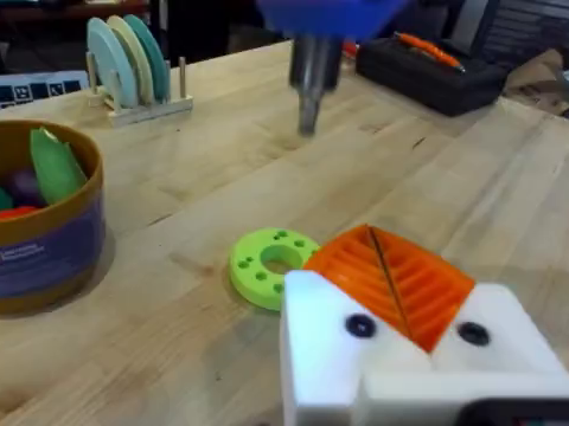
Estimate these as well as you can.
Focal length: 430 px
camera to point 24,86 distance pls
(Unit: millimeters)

1384 millimetres

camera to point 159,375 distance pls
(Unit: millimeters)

296 millimetres

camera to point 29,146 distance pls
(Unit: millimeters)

360 millimetres

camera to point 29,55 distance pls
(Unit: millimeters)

1385 millimetres

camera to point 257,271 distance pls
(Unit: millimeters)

365 millimetres

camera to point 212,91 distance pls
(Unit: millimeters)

703 millimetres

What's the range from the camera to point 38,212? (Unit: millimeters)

267 millimetres

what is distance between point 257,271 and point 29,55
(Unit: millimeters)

1424 millimetres

